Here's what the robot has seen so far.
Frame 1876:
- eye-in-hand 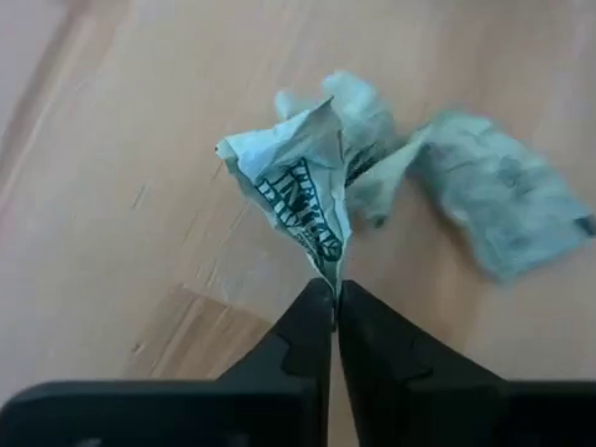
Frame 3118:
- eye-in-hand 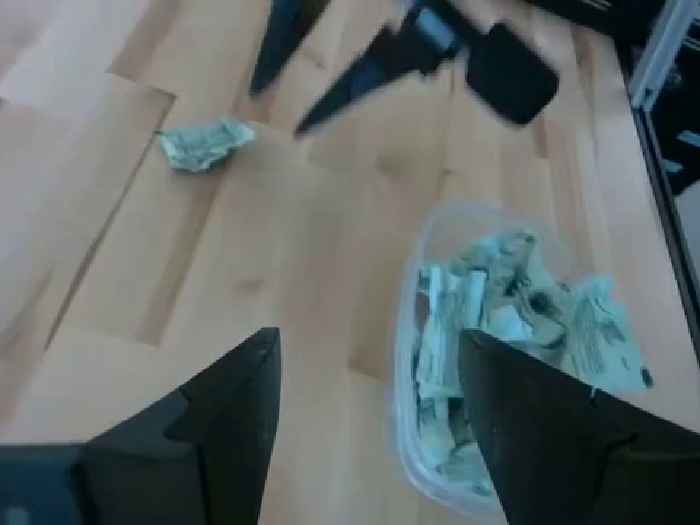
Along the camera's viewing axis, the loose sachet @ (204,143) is 0.269 m out.
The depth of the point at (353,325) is 0.245 m.
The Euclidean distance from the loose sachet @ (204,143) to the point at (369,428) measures 0.179 m.
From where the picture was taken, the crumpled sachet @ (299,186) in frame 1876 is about 0.101 m away.
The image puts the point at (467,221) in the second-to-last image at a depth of 0.109 m.
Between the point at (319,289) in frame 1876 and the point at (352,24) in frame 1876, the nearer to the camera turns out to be the point at (319,289) in frame 1876.
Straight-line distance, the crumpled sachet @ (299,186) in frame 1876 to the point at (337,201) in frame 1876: 0.010 m.
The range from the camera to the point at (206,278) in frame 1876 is 0.112 m.
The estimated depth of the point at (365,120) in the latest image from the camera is 0.325 m.
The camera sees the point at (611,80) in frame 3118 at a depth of 0.455 m.
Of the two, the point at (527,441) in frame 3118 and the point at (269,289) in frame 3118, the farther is the point at (269,289) in frame 3118.
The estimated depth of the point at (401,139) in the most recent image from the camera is 0.327 m.
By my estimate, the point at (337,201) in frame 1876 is 0.102 m from the camera.
